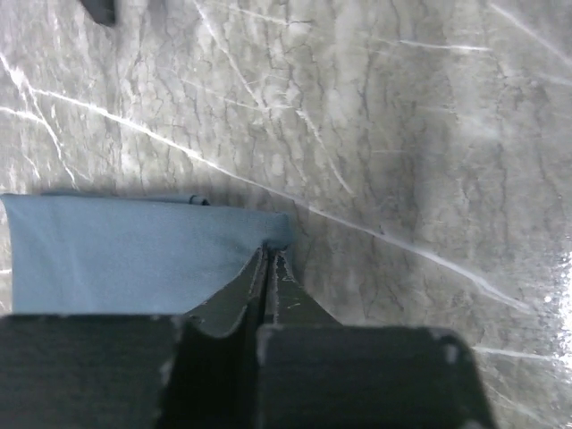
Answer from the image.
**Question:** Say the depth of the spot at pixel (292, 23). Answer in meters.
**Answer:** 0.157

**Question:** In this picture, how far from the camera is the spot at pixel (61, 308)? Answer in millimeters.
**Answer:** 239

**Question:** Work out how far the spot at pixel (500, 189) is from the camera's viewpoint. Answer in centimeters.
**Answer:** 12.5

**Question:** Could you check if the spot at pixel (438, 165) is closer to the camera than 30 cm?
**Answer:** yes

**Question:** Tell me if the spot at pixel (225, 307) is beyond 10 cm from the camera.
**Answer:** no

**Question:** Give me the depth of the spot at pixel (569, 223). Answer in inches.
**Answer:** 4.6

